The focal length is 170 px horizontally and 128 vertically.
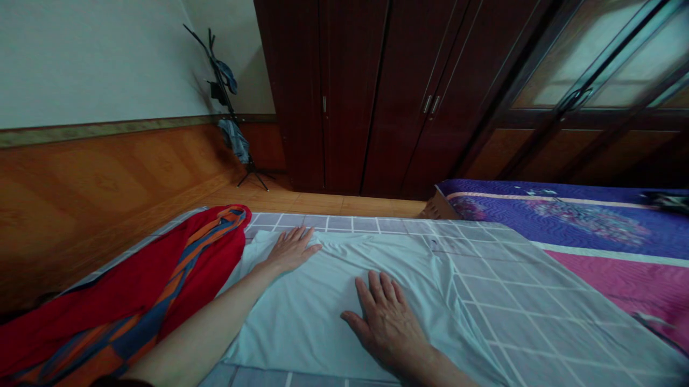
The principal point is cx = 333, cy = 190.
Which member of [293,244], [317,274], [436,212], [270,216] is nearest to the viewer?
[317,274]

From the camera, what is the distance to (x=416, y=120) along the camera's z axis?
117.9 centimetres

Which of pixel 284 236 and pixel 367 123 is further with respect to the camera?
pixel 367 123

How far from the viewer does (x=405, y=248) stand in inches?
15.80

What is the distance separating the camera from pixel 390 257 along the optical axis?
0.376 meters

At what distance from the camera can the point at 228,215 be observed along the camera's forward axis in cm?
49.2

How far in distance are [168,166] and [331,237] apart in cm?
178.4

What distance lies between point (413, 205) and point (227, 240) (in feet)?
5.263

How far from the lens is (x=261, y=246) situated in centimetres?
40.6

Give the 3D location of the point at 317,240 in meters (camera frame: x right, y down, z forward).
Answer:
(-0.041, 0.167, 0.426)

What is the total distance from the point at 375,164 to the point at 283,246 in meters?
1.305

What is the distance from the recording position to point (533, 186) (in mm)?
993

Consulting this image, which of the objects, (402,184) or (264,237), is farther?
(402,184)

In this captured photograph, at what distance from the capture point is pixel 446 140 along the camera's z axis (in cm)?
125.4

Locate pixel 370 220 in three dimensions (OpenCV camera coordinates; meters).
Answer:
(0.110, 0.115, 0.499)

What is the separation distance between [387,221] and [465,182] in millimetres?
955

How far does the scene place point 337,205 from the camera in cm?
164.0

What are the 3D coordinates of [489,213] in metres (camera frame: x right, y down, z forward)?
(0.740, 0.142, 0.796)

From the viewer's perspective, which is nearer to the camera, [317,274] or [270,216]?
[317,274]

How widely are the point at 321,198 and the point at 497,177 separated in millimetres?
1477

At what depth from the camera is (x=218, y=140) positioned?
1.717 m

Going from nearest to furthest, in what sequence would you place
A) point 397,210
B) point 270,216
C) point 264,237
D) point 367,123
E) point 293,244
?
point 293,244, point 264,237, point 270,216, point 367,123, point 397,210

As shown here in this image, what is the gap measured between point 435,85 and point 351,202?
129.4cm
